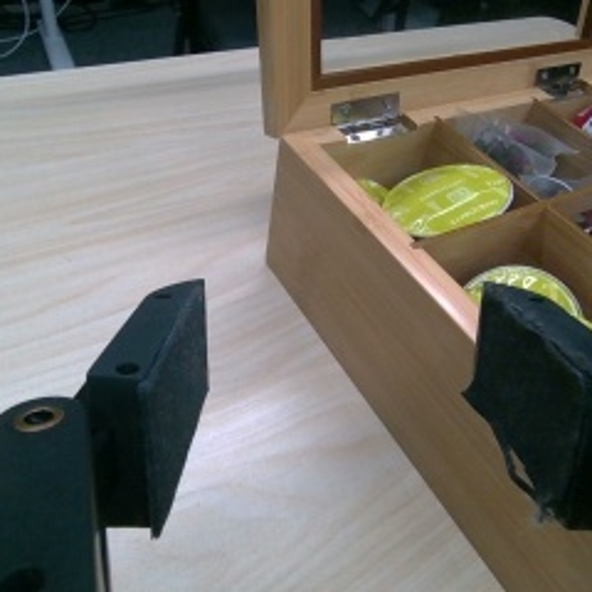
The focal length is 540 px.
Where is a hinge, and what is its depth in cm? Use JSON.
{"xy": [366, 117], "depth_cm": 24.6}
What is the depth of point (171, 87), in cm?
39.7
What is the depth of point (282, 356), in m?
0.239
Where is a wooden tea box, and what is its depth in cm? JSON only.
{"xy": [373, 277], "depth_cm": 19.8}
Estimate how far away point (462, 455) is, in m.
0.181
